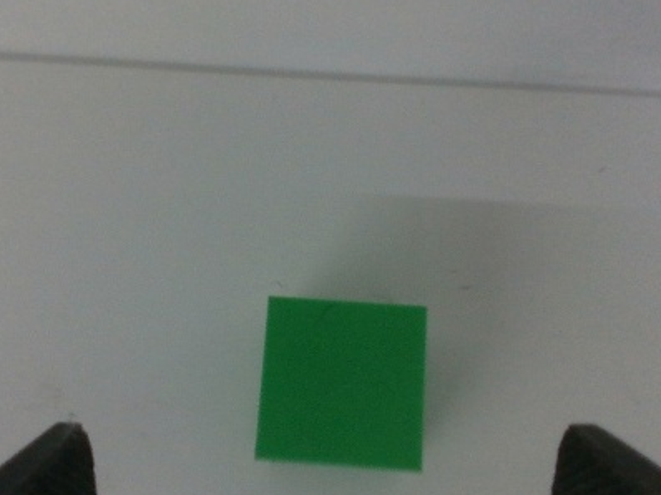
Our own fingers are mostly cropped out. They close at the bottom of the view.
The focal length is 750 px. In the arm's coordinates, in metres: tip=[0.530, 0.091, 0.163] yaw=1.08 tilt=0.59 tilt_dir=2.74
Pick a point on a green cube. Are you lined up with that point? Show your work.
Green cube: pixel (341, 402)
Where the gripper would land: (324, 472)
Offset right in the picture ≈ 0.005 m
Offset up in the picture ≈ 0.021 m
Picture right, in the arm's axes = (cos(yaw), sin(yaw)) = (cos(1.08), sin(1.08)) = (0.471, 0.882)
Picture up, in the arm's axes = (-sin(yaw), cos(yaw)) = (-0.882, 0.471)
Move = offset right × picture right + offset up × picture up = 0.005 × (0.471, 0.882) + 0.021 × (-0.882, 0.471) = (-0.016, 0.014) m
New position = tip + move = (0.530, 0.091) + (-0.016, 0.014) = (0.514, 0.105) m
Length of the move = √((-0.016)² + 0.014²) = 0.021 m
Lined up (within 0.02 m)? 0.021 ≥ 0.02, so no
